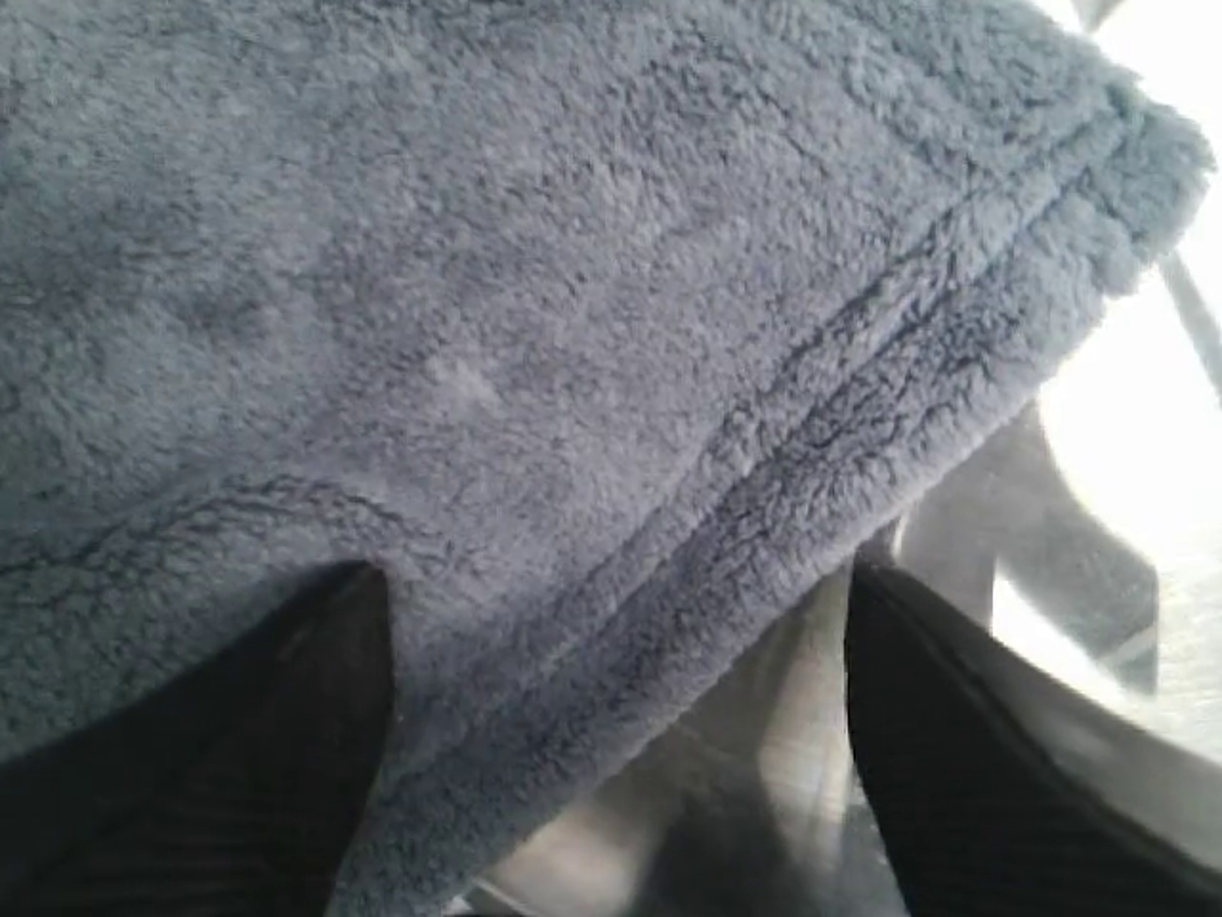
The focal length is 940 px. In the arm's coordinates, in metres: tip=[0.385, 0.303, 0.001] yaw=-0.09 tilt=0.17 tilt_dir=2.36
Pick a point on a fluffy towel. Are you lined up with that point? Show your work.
Fluffy towel: pixel (579, 314)
Going straight down, the gripper lands at: (621, 683)
Error right in the picture ≈ -0.007 m
Error up in the picture ≈ 0.047 m
Picture right, in the arm's axes = (cos(yaw), sin(yaw)) = (cos(-0.09), sin(-0.09)) = (0.996, -0.090)
Picture up, in the arm's axes = (-sin(yaw), cos(yaw)) = (0.090, 0.996)
Move = error right × picture right + error up × picture up = -0.007 × (0.996, -0.090) + 0.047 × (0.090, 0.996) = (-0.003, 0.047) m
Goal = tip + move = (0.385, 0.303) + (-0.003, 0.047) = (0.382, 0.350) m
Length of the move = √((-0.003)² + 0.047²) = 0.047 m
Lined up (within 0.02 m)? 0.047 ≥ 0.02, so no
